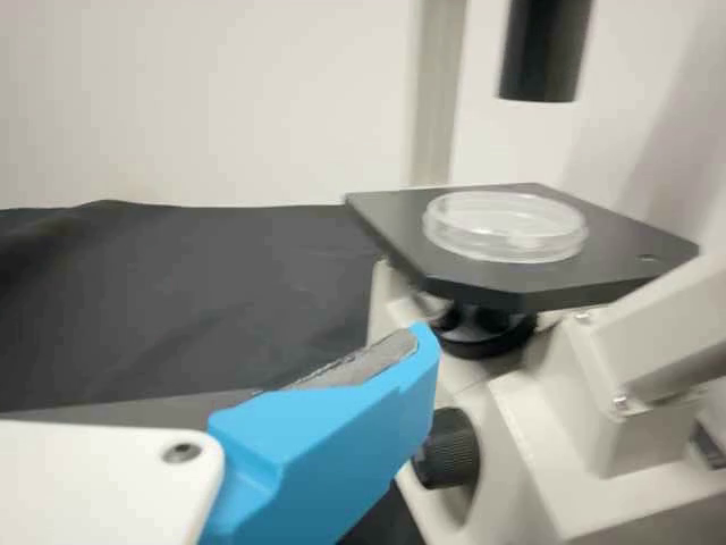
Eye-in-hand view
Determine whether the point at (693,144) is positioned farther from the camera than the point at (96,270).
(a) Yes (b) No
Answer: (b) No
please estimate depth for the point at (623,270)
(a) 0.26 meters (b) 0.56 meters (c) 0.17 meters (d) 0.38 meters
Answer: (a) 0.26 meters
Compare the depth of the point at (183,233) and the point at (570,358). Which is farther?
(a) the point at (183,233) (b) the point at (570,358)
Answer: (a) the point at (183,233)
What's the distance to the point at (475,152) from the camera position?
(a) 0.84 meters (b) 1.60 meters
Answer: (a) 0.84 meters
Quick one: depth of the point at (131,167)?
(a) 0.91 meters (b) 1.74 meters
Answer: (a) 0.91 meters
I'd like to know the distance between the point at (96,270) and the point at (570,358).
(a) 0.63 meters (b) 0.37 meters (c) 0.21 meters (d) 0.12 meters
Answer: (a) 0.63 meters
